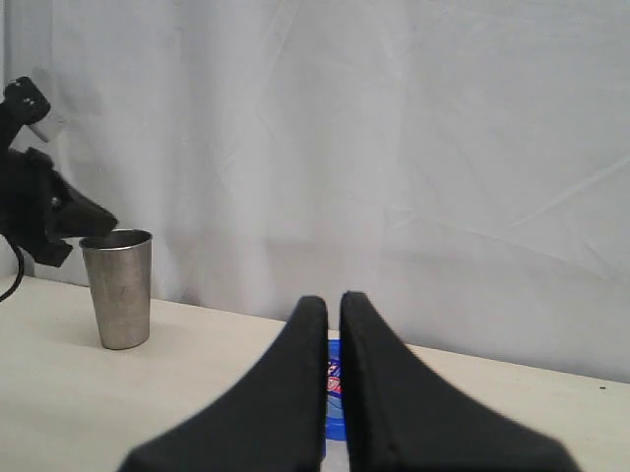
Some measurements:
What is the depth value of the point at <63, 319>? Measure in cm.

76.0

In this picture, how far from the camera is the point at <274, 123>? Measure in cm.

70.2

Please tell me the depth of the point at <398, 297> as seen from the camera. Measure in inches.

27.8

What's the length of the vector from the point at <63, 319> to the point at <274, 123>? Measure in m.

0.447

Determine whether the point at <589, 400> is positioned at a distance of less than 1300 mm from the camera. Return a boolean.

True

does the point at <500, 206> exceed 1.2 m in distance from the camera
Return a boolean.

False

